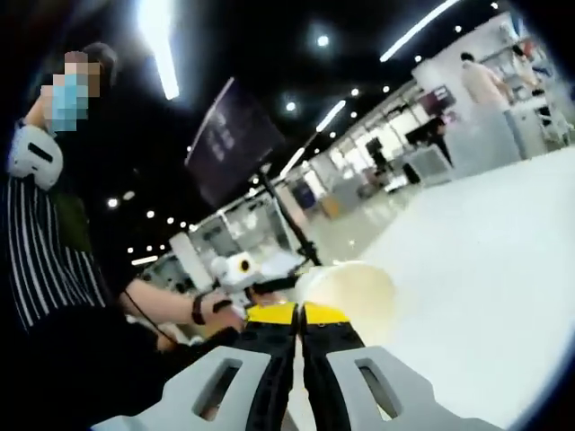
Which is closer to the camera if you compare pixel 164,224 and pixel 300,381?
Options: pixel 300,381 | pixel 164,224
pixel 300,381

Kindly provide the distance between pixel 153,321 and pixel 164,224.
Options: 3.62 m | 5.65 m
5.65 m

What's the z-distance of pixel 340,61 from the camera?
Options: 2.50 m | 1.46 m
2.50 m

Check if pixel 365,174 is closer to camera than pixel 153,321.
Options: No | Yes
No

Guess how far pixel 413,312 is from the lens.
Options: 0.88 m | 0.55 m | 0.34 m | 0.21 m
0.34 m

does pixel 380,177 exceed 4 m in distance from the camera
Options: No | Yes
Yes

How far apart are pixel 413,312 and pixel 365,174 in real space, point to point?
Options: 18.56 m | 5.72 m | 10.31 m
5.72 m

